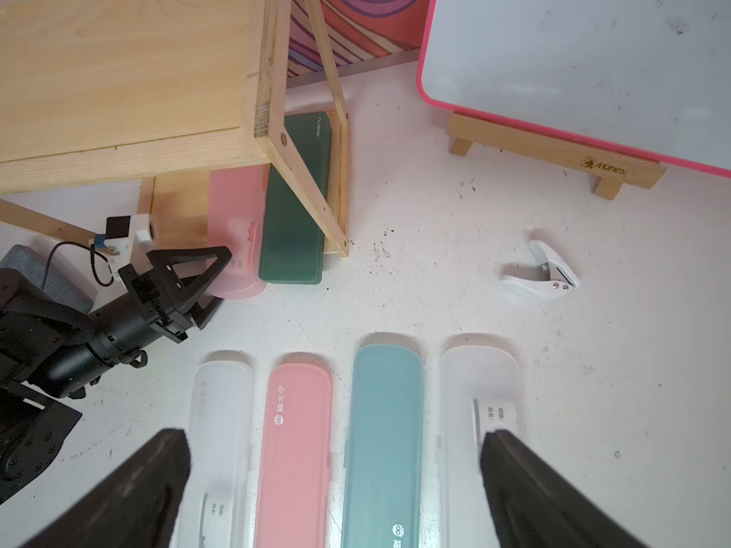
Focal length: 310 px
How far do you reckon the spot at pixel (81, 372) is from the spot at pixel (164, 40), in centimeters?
28.9 centimeters
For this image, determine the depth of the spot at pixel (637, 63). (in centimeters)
27.0 centimeters
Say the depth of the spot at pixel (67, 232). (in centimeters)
31.8 centimeters
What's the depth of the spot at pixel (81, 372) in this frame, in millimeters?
277 millimeters
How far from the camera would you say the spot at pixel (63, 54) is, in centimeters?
22.1 centimeters
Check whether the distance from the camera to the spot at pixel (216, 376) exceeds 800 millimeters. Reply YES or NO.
NO
